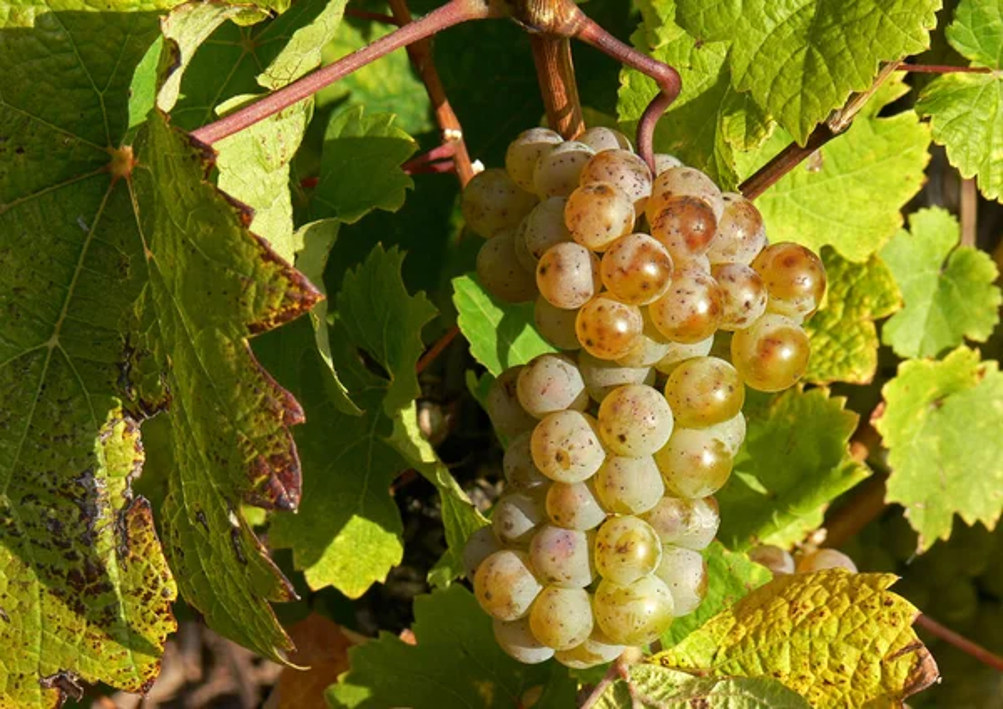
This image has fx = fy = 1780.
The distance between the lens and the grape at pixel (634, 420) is 34 centimeters.
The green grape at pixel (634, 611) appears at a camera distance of 35 centimeters.
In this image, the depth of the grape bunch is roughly 35 centimeters.
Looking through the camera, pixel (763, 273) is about 36 centimeters away.
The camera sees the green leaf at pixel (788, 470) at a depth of 46 centimeters.
